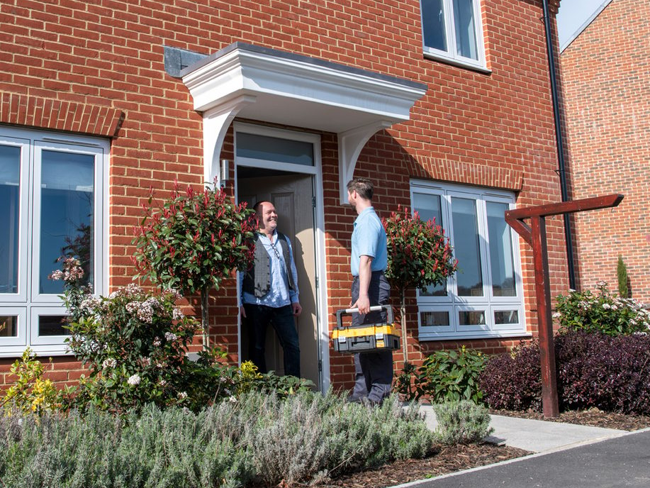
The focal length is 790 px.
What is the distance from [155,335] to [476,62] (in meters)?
6.61

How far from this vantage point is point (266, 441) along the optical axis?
16.0 ft

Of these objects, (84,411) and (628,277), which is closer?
(84,411)

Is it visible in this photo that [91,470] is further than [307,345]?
No

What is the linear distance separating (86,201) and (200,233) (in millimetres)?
1081

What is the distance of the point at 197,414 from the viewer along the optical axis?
5911 mm

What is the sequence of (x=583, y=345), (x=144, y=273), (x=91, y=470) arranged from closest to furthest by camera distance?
(x=91, y=470) → (x=144, y=273) → (x=583, y=345)

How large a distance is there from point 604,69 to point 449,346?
15.7 metres

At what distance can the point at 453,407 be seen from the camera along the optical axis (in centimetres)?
625

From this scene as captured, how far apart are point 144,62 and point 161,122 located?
58cm

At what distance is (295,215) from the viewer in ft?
28.4

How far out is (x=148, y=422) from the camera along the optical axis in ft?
16.3

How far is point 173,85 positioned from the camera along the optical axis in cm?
738

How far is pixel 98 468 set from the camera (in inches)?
160

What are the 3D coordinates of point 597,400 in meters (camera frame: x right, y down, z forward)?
(2.53, 1.45, 7.75)

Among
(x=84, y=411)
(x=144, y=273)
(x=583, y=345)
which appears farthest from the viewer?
(x=583, y=345)

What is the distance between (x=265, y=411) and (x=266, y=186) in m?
3.73

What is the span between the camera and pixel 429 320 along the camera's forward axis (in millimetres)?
9535

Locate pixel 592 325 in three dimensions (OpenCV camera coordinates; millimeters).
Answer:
(3341, 1006, 10369)

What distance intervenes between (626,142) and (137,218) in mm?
18114

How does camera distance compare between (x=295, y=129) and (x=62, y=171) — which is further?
(x=295, y=129)

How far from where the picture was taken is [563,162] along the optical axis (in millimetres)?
11694

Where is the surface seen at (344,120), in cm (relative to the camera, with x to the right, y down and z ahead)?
(20, -129, 825)
